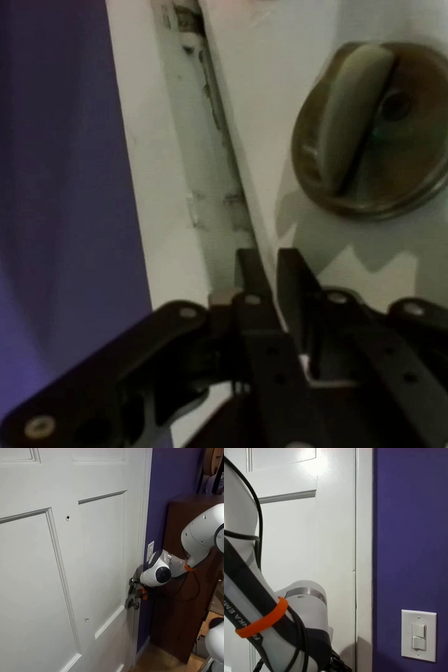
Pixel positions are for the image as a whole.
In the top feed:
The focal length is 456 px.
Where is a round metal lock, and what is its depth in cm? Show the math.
Location: (421, 149)
Edge pixels: (345, 216), (424, 44)
Apparent size = √((424 - 345)² + (216 - 44)²) = 189 px
Real size ≈ 6.1 cm
Depth = focal length · real size / apparent size = 456 · 6.1 / 189 = 14.7 cm
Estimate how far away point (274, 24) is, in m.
0.209
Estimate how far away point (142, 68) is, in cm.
24.3
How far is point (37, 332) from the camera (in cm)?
32.8
